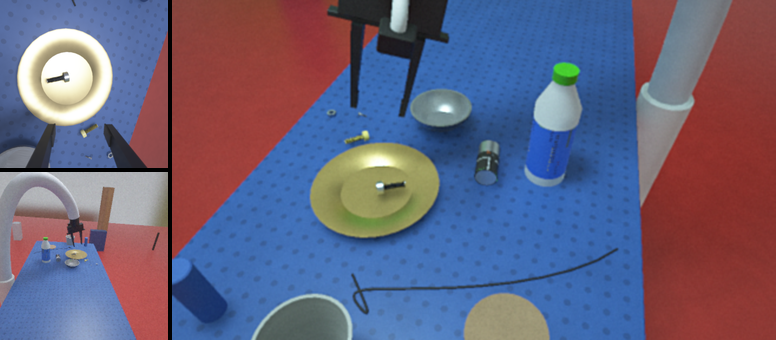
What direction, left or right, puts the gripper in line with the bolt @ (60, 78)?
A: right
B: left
B
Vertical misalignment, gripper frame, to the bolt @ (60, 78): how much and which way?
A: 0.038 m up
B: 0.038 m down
A
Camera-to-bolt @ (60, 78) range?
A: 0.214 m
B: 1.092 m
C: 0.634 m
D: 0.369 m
A
